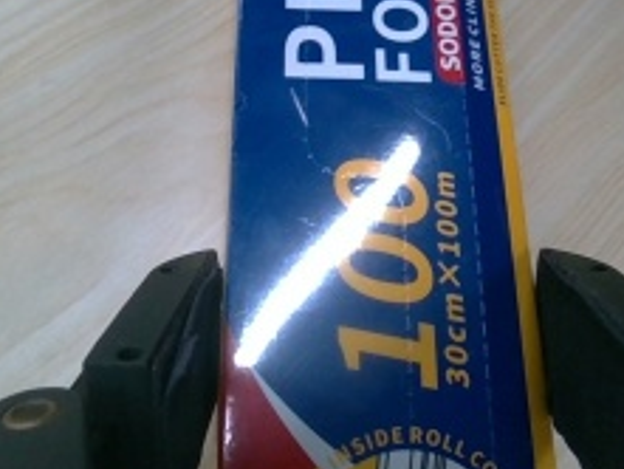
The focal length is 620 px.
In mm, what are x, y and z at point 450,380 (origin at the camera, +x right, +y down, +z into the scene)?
(21, 22, 92)

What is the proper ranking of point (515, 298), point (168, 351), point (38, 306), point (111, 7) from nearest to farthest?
1. point (168, 351)
2. point (515, 298)
3. point (38, 306)
4. point (111, 7)

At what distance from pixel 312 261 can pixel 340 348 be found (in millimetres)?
16

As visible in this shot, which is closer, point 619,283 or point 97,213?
point 619,283

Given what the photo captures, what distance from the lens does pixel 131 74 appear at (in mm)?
156

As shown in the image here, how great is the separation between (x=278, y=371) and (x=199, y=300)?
1.7 cm

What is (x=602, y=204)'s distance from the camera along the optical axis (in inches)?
6.66

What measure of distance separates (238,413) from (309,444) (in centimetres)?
1.1

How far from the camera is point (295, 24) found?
14.0 cm

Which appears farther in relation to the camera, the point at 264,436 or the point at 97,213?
the point at 97,213

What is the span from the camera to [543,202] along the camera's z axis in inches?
6.52

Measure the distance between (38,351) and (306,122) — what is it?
7.5cm

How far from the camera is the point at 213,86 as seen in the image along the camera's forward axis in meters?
0.159

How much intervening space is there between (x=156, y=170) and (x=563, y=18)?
0.430ft

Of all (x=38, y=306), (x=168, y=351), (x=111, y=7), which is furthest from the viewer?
(x=111, y=7)

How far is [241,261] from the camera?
0.103 meters

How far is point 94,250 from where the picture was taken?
0.459 ft

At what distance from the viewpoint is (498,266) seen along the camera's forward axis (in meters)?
0.102

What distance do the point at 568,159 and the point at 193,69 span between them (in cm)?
10.6

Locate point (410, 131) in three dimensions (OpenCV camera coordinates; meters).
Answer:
(0.019, -0.020, 0.121)

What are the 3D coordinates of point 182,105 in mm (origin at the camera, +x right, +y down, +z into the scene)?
(-33, -32, 156)

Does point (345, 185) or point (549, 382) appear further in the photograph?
point (345, 185)

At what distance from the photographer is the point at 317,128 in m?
0.121
